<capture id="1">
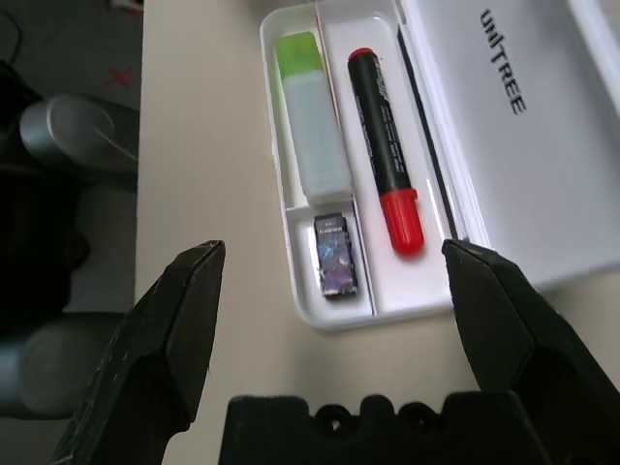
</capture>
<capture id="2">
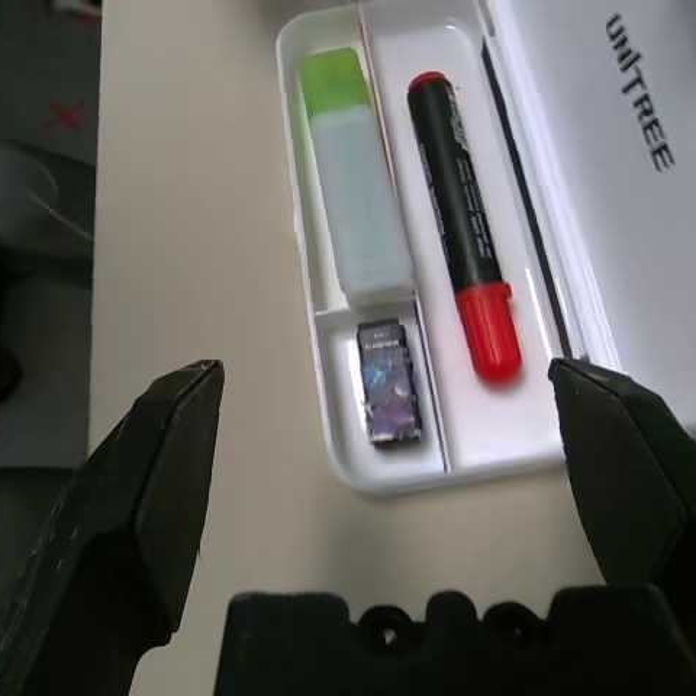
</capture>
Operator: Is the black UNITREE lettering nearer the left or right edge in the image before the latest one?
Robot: right
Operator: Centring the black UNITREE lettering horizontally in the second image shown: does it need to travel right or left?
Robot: left
